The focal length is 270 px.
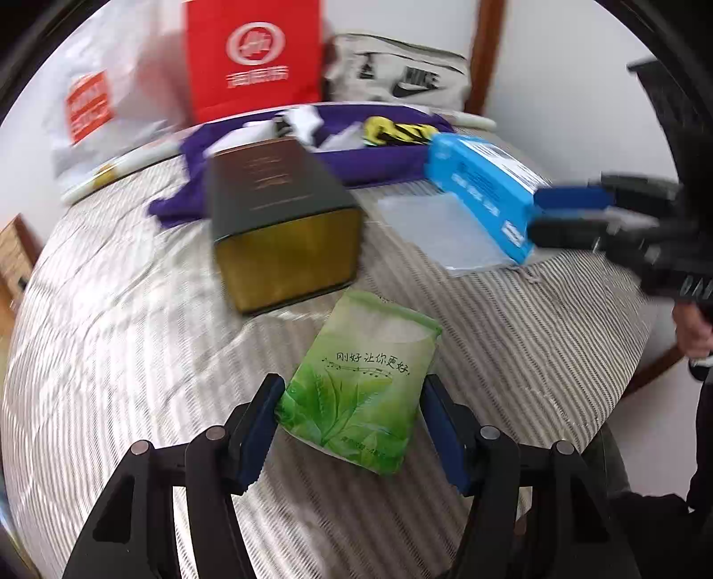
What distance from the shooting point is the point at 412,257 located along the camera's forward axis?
0.212 meters

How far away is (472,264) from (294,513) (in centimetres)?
22.1

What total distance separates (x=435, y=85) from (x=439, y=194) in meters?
0.368

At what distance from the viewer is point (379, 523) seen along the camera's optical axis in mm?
107

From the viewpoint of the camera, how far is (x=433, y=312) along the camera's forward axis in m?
0.184

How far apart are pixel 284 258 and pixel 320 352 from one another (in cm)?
5.7

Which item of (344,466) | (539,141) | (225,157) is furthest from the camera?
(539,141)

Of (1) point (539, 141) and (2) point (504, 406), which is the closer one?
(2) point (504, 406)

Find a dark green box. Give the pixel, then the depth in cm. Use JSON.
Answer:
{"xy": [276, 214], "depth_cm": 13.0}

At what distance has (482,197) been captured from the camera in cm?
21.4

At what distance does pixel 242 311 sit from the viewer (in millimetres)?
164

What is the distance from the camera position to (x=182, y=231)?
0.212 meters

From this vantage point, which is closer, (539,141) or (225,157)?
(225,157)

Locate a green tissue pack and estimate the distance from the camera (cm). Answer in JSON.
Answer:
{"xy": [361, 388], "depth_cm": 11.0}

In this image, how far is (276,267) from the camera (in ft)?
0.477

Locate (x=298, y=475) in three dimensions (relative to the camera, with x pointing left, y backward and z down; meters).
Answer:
(0.027, -0.119, 0.085)

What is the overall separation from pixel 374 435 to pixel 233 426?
55 mm

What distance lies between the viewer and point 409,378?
112 mm

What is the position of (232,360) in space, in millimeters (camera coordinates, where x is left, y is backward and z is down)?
(71, -151, 30)
